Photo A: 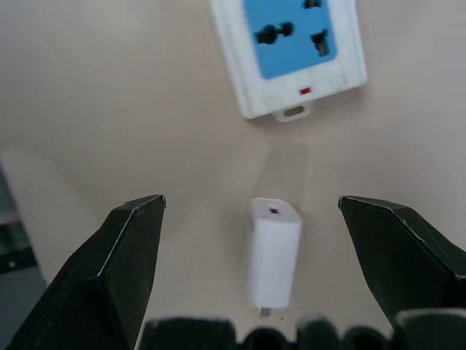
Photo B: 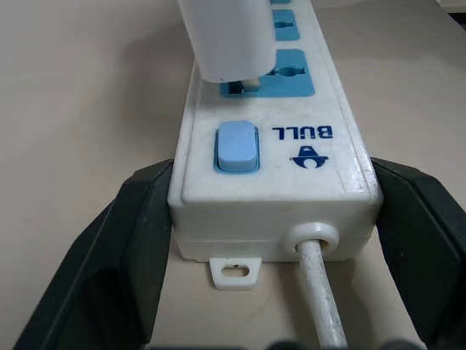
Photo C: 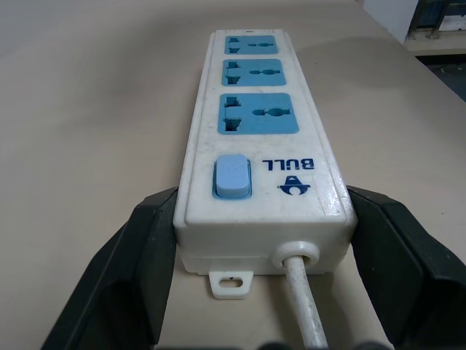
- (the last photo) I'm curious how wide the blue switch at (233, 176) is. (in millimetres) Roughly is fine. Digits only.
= 12
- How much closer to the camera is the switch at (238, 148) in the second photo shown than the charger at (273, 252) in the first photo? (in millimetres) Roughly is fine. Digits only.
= 53
